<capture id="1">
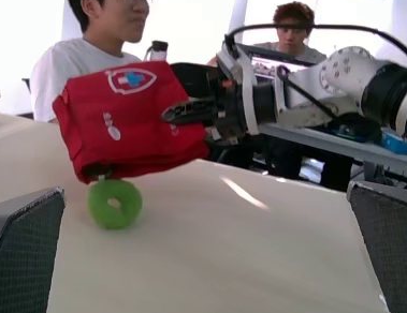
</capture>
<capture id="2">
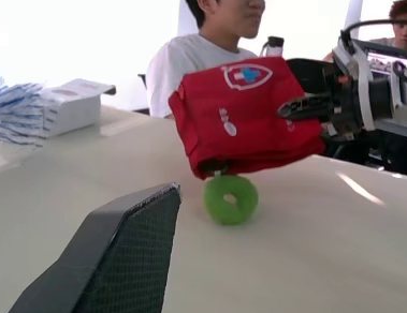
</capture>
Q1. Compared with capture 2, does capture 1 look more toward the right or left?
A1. Right

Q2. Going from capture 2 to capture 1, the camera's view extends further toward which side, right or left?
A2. Right

